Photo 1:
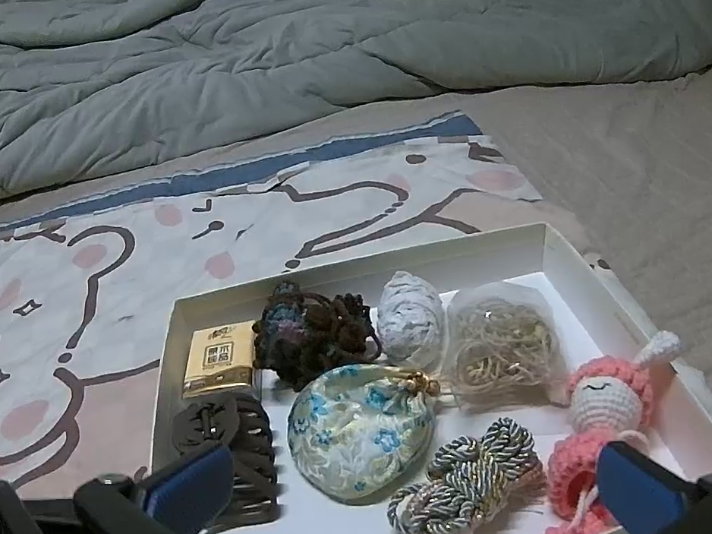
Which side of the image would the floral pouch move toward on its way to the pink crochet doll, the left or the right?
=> right
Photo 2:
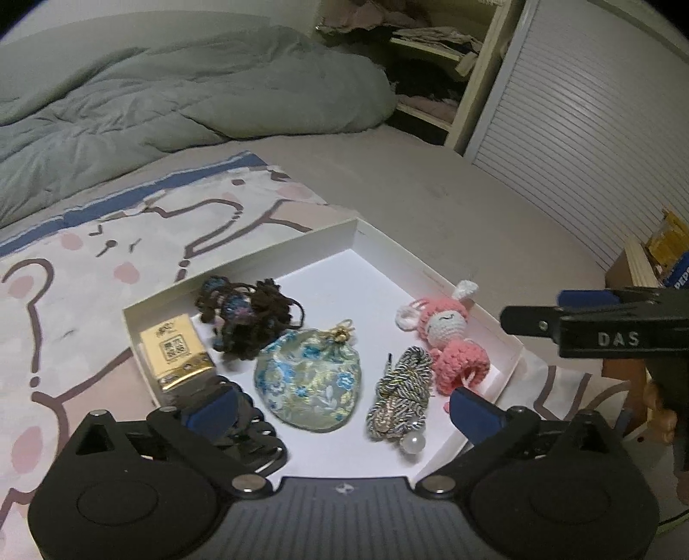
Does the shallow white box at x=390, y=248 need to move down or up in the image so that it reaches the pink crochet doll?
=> down
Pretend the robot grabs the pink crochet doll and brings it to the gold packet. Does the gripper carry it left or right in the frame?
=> left
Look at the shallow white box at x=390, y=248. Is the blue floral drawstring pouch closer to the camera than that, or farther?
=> closer
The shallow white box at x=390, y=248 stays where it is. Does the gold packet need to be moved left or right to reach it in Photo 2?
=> right
